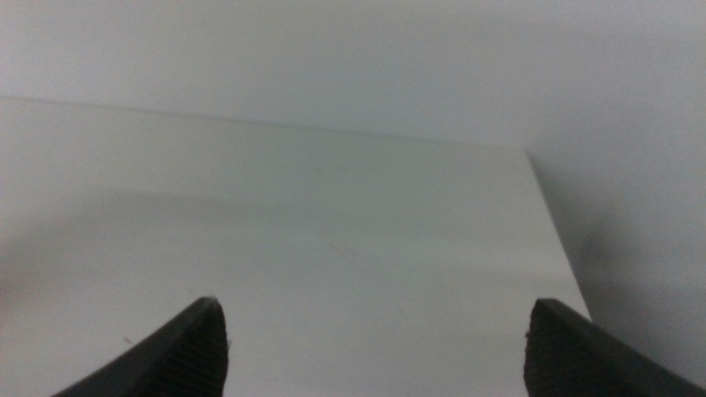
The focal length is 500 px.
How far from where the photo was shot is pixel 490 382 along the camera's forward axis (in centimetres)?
36.7

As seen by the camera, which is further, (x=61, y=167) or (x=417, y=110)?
(x=417, y=110)

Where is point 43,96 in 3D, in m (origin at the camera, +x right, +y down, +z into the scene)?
(-0.394, -0.128, 0.637)

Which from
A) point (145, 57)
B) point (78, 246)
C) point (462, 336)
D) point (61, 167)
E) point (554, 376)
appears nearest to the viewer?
point (554, 376)

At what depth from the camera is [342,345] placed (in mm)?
376

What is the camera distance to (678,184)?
565mm

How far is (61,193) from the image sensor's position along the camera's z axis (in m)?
0.468

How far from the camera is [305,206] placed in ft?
1.636

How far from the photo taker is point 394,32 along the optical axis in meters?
0.568

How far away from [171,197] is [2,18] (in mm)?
331

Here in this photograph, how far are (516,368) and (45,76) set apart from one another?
0.630 meters

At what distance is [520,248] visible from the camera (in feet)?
1.604

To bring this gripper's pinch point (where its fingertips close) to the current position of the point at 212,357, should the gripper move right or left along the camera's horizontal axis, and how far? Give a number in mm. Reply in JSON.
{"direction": "left", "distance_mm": 36}

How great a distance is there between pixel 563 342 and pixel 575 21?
541 mm

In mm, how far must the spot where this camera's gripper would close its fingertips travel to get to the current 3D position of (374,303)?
298

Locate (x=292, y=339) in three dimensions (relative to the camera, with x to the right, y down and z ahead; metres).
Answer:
(-0.045, 0.106, 0.376)

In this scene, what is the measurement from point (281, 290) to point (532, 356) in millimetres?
313

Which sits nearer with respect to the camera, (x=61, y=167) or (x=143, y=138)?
(x=61, y=167)

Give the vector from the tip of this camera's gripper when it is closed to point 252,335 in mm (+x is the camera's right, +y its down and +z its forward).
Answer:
(-82, 72, 256)

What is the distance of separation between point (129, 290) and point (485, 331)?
0.933 ft

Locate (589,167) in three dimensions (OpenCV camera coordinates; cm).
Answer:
(31.5, -4.0, 66.8)

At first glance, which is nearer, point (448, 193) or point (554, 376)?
point (554, 376)

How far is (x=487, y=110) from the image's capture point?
24.58 inches

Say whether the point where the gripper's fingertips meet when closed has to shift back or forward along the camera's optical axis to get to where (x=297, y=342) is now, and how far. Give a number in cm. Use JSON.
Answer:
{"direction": "forward", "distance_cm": 25.5}

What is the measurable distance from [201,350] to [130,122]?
1.747ft

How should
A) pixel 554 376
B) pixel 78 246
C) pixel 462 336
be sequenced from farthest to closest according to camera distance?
pixel 78 246, pixel 462 336, pixel 554 376

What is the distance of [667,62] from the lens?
57.2cm
